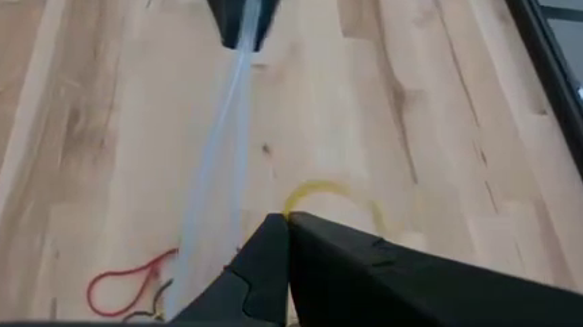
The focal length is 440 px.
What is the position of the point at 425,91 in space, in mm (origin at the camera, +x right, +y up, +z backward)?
(137, 75, -469)

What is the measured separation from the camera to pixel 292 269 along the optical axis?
0.08 metres

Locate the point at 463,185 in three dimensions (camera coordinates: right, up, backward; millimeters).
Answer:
(157, -20, -425)

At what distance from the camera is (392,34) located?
49.9cm

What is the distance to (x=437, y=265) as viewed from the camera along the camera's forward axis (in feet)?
0.22

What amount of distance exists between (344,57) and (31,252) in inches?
13.50

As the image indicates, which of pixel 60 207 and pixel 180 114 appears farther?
pixel 180 114

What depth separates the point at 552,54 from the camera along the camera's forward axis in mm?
523

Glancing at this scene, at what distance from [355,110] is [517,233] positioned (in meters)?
0.18

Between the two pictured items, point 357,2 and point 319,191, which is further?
point 357,2

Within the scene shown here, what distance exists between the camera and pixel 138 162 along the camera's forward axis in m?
0.35

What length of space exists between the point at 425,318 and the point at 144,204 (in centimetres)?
31.8

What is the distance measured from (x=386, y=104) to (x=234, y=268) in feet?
1.29

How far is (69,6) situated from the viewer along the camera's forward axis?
0.41m

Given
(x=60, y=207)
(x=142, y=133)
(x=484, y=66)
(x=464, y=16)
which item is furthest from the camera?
(x=464, y=16)

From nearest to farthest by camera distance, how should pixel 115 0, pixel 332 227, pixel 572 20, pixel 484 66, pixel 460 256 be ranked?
pixel 332 227 → pixel 460 256 → pixel 115 0 → pixel 484 66 → pixel 572 20

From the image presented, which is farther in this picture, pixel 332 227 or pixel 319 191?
pixel 319 191

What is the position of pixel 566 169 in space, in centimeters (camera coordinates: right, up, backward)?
(27.1, -0.6, -46.5)

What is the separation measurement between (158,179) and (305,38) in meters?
0.22

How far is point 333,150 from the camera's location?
1.337ft

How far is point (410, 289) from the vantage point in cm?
5.6

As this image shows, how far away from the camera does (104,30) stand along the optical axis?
40.7 cm

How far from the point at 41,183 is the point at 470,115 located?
16.12 inches
